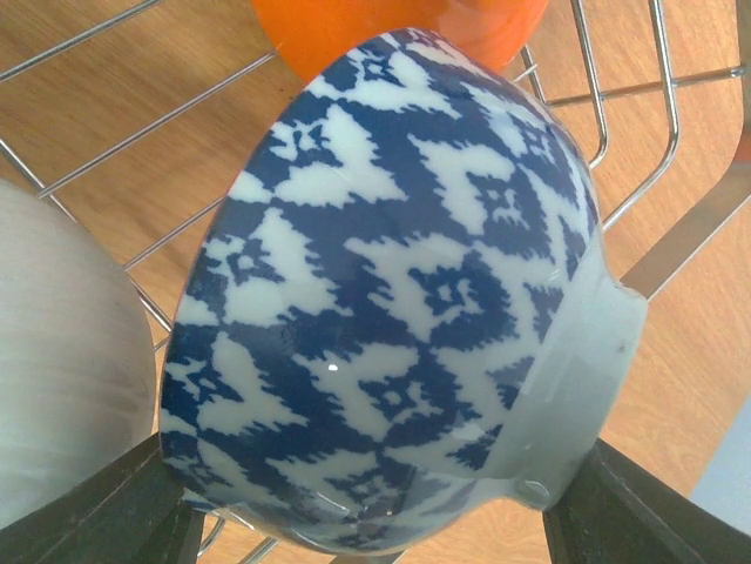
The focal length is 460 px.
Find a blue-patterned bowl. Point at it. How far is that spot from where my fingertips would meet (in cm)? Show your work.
Where the fingertips would meet: pixel (375, 442), depth ~ 9.5 cm
Blue-patterned bowl: pixel (405, 337), depth ~ 5.9 cm
Ahead = object depth - fingertip depth = 5.9 - 9.5 = -3.6 cm
Right of the fingertips ~ 0.4 cm
Down from the fingertips ~ -2.6 cm
Distance = sqrt(ahead**2 + right**2 + down**2) = sqrt((-3.6)**2 + 0.4**2 + (-2.6)**2) = 4.5 cm
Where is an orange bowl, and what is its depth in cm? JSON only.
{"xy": [311, 32], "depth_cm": 14.3}
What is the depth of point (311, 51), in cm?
14.8
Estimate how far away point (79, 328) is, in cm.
9.0
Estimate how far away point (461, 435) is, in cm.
6.5
